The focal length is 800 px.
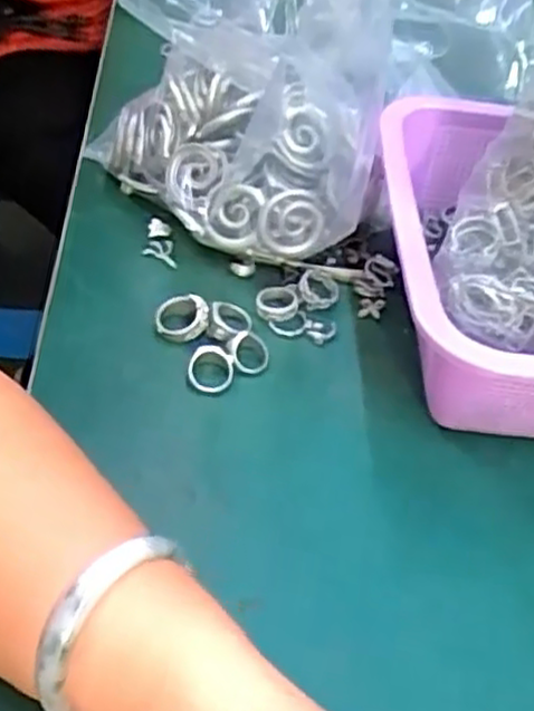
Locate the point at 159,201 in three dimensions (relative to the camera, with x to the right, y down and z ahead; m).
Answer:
(-0.065, -0.092, 0.476)

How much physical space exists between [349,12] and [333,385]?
263mm

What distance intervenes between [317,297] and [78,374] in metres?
0.143

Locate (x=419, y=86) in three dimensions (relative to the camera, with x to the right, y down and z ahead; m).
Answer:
(0.090, -0.160, 0.483)

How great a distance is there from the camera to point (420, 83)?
48.5 cm

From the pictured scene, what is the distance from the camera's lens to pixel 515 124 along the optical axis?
0.393 meters

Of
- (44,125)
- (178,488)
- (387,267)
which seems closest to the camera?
(178,488)

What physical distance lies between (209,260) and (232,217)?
0.106 ft

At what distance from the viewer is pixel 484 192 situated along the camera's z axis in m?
0.416

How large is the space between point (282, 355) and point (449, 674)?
17.9cm

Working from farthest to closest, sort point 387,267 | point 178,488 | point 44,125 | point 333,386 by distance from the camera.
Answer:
point 44,125, point 387,267, point 333,386, point 178,488

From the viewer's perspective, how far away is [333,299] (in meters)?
0.458

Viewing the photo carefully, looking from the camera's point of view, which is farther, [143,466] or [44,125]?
[44,125]

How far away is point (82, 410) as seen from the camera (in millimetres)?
387

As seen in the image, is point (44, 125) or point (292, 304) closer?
point (292, 304)

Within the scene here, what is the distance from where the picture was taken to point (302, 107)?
44.8 centimetres

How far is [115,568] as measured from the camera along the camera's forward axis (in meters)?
0.258

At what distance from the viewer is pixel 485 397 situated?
0.364m

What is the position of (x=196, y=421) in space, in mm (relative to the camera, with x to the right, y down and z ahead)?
(-35, 33, 393)

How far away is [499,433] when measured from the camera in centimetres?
40.4

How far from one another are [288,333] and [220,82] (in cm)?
15.1

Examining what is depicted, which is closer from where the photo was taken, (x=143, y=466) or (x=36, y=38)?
(x=143, y=466)
